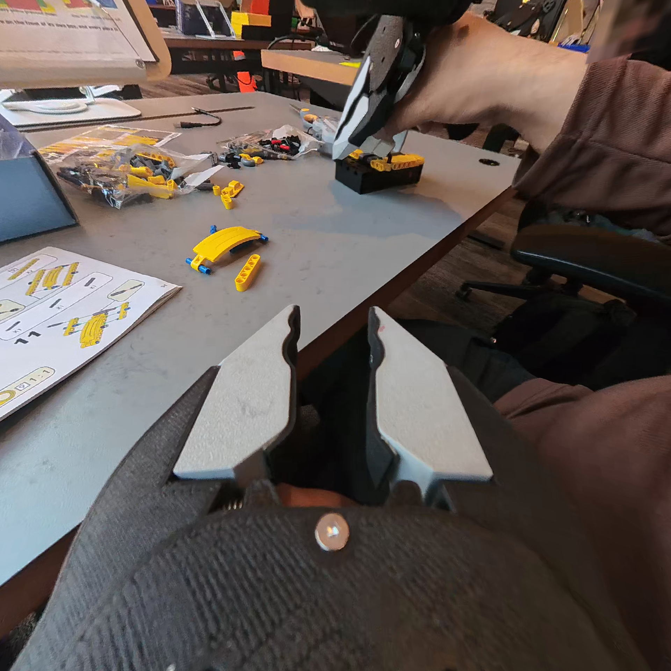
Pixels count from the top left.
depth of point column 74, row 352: 0.161 m
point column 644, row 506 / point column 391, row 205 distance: 0.322 m
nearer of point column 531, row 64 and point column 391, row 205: Point column 531, row 64
